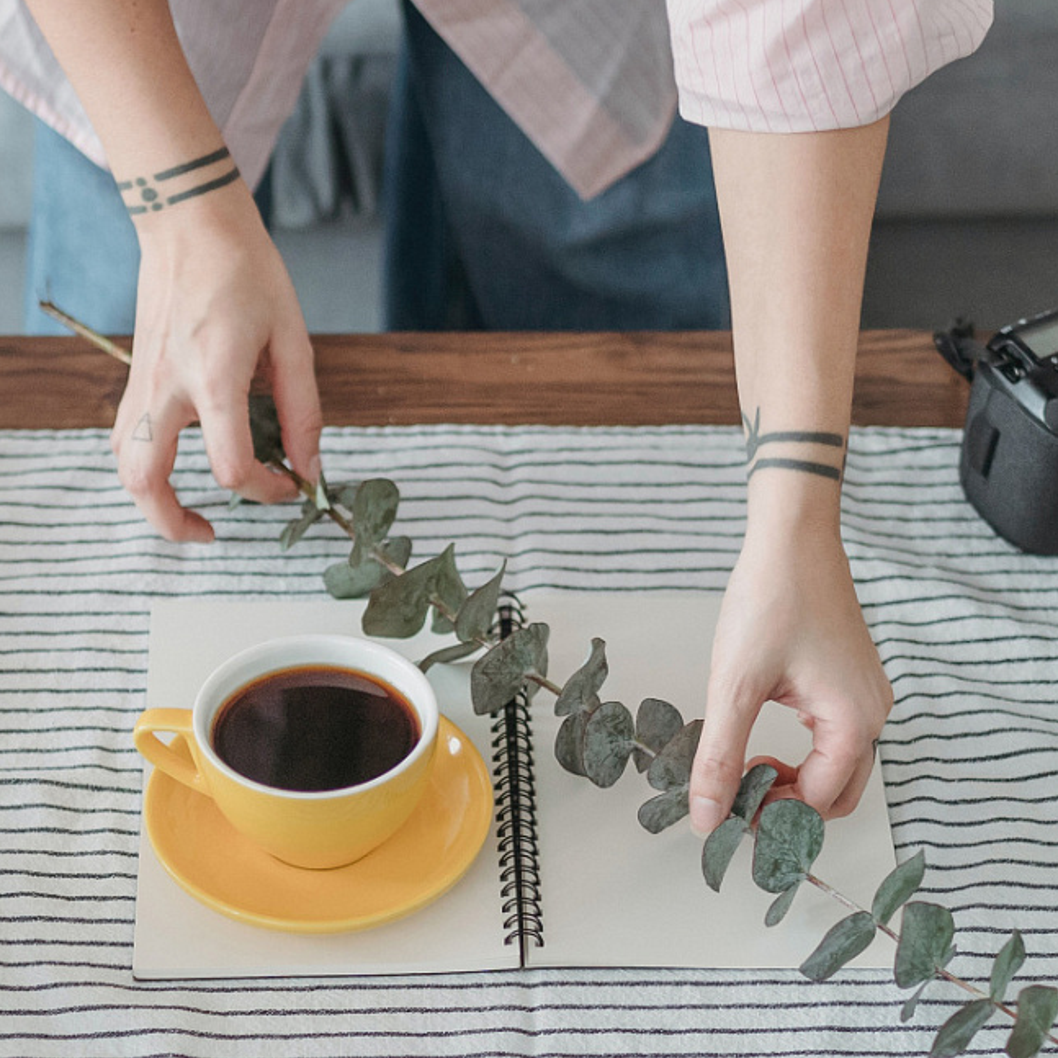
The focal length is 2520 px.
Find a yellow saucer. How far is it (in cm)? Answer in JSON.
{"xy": [342, 885], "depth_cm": 104.9}
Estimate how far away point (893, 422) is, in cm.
126.5
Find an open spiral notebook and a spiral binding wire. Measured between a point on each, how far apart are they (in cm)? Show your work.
Open spiral notebook: pixel (540, 823), depth ≈ 108.4 cm
Spiral binding wire: pixel (515, 813), depth ≈ 108.1 cm
Gap across the image ≈ 1.2 cm
Depth gap = 108.4 - 108.1 = 0.3 cm
Total distance = √(gap across the image² + depth gap²) = √(1.2² + 0.3²) = 1.2 cm
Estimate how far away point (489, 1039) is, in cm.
101.4
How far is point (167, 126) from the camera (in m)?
1.186
